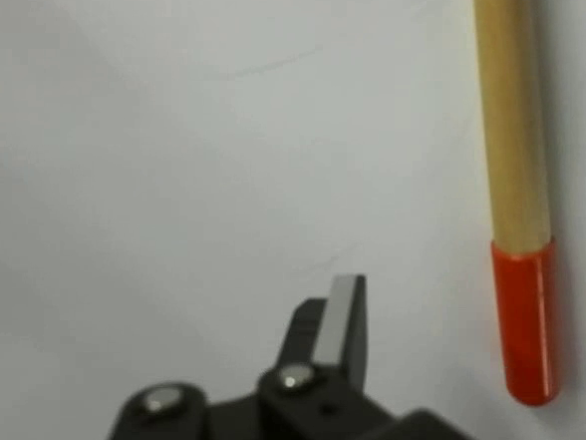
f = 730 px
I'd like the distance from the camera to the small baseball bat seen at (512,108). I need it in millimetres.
Roughly 153 millimeters.
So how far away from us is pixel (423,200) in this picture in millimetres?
Roughly 180 millimeters.
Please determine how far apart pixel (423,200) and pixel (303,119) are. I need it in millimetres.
Roughly 35 millimeters.
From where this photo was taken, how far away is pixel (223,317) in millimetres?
Roughly 213 millimeters.
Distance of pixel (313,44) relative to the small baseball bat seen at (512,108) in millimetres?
Roughly 48 millimeters.
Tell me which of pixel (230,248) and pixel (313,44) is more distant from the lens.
Pixel (230,248).
